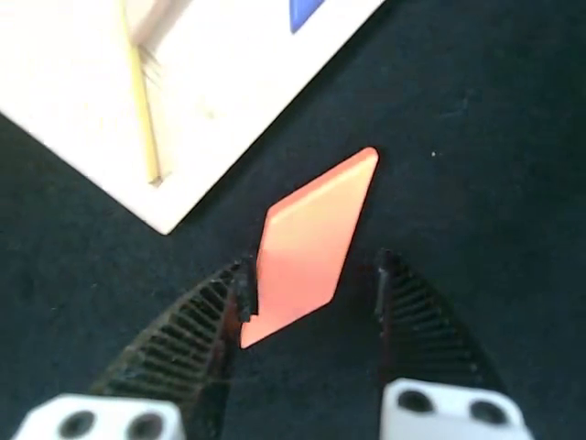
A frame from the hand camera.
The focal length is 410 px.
3D dist the spot at pixel 132,93 to the orange parallelogram at 311,240: 6.4 cm
depth to the orange parallelogram at 311,240: 12.4 cm
depth of the spot at pixel 132,93: 11.0 cm
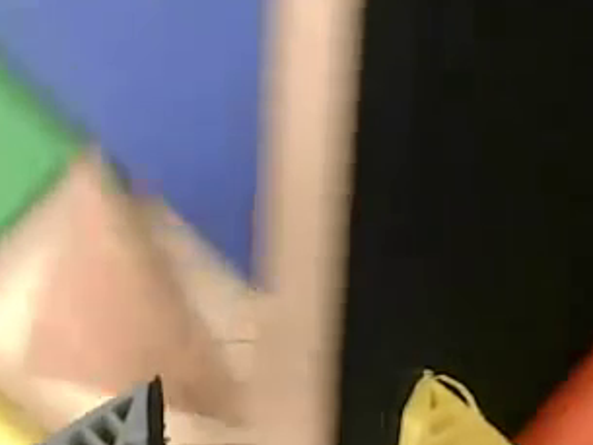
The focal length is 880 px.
3D dist the spot at pixel 498,210 to the square wooden tray at 313,113: 3.3 cm
depth to the dark blue triangle at 140,57: 12.5 cm
depth of the spot at pixel 251,63: 12.8 cm
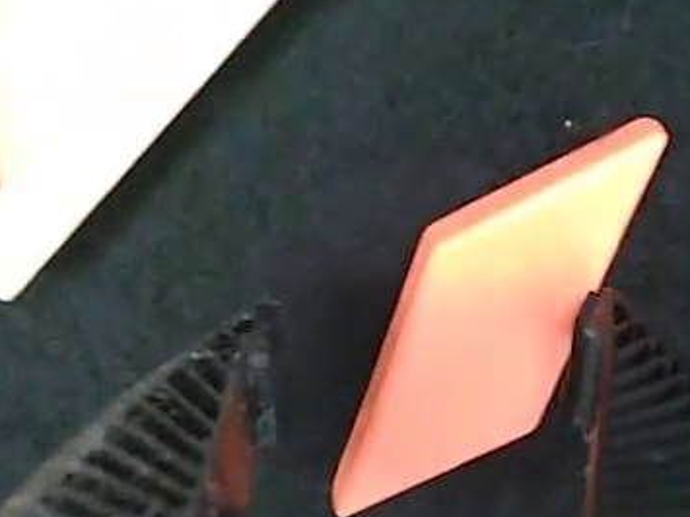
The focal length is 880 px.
3D dist the orange parallelogram at 496,323 to the spot at pixel 442,286: 1.1 cm
depth to the spot at pixel 442,286: 12.7 cm
depth of the orange parallelogram at 496,323: 13.1 cm
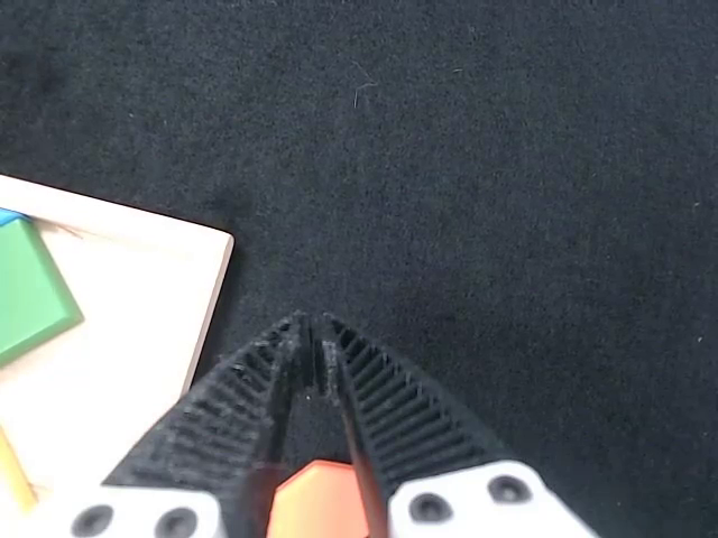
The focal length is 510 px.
3D dist the spot at pixel 711,480 to the tray at 209,253: 18.0 cm
depth to the tray at 209,253: 16.1 cm
depth of the spot at pixel 449,168: 17.8 cm
